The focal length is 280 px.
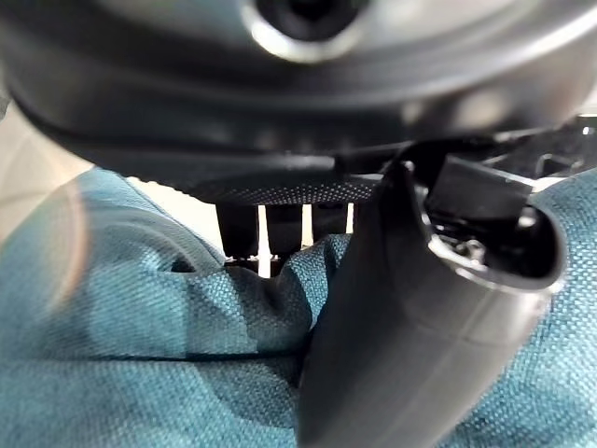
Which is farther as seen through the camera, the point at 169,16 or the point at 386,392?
the point at 386,392

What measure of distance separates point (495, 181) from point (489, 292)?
0.03 m

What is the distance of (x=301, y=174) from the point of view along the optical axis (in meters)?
0.07

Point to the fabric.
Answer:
(141, 346)

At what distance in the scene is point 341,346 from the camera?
0.07m

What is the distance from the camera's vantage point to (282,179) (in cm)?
7.5

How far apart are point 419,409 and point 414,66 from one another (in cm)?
8.0

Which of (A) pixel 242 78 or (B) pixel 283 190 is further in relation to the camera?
(B) pixel 283 190

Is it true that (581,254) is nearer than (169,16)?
No

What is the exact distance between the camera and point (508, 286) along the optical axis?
5.1 cm

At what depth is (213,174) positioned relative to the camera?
0.237ft

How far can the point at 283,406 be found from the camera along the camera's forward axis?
0.08 meters

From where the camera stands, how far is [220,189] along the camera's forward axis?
0.08 m

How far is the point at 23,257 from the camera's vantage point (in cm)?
11.0

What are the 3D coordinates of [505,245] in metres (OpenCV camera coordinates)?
(0.043, 0.002, 0.063)

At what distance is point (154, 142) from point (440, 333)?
7.5cm

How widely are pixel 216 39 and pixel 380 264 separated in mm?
55

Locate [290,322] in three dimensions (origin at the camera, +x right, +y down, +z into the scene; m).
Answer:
(-0.006, 0.024, 0.079)
